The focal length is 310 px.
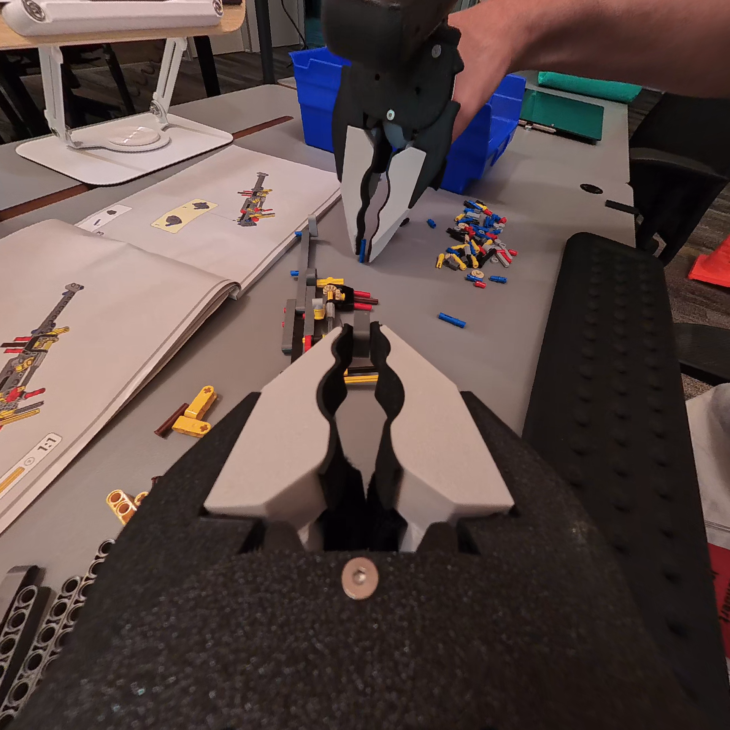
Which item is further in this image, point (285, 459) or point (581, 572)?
point (285, 459)

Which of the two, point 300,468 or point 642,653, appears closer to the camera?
point 642,653

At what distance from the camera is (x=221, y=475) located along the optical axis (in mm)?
71

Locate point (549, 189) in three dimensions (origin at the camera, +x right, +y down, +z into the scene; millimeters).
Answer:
(285, -271, 472)

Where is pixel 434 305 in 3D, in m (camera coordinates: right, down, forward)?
(0.064, -0.055, 0.282)

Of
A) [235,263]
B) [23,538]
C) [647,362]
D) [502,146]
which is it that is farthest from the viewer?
[502,146]

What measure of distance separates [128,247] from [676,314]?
6.667 ft

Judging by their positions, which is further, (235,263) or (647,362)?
(235,263)

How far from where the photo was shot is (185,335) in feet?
0.735

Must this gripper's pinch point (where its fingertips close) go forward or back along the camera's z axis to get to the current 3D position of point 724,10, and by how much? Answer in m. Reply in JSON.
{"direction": "forward", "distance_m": 0.069}

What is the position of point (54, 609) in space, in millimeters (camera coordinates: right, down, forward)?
(-132, 104, 130)

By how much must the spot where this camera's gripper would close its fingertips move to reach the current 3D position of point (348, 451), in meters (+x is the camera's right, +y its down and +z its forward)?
(-0.010, 0.068, 0.039)

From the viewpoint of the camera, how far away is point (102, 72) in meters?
2.372

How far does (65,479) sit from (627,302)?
0.434 m

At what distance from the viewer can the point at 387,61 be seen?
14.7 centimetres

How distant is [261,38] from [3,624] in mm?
925

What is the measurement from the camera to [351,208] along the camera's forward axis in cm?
27.2

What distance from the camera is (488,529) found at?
0.199 ft

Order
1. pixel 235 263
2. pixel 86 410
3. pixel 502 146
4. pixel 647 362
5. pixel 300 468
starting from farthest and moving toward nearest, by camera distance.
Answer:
1. pixel 502 146
2. pixel 235 263
3. pixel 647 362
4. pixel 86 410
5. pixel 300 468

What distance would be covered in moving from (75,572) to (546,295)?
1.292ft

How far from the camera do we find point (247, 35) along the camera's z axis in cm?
369.8

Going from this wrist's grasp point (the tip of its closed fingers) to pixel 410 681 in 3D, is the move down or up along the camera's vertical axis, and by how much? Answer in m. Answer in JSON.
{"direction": "down", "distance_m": 0.056}

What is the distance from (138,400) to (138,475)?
0.168ft

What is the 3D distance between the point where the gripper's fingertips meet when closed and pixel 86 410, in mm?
178

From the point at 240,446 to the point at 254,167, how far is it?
1.495 ft

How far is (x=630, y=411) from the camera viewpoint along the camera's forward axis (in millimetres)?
205

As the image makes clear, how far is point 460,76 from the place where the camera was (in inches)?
9.12
